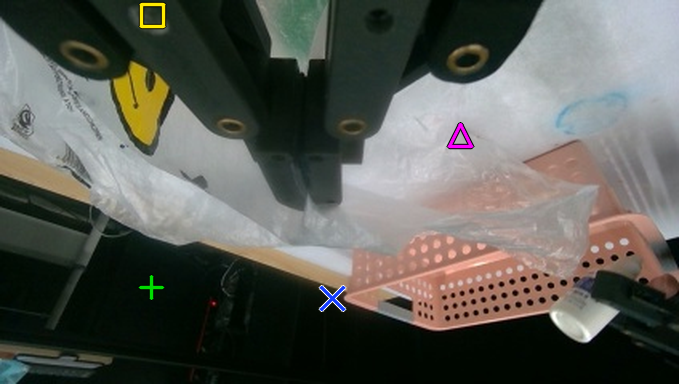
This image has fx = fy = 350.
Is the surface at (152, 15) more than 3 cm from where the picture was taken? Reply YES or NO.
YES

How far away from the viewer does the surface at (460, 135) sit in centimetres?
around 29.4 cm

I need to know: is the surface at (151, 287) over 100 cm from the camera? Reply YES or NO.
YES

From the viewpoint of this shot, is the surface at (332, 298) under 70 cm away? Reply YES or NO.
NO

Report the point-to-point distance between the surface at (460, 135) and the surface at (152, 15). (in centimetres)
around 28.0 cm

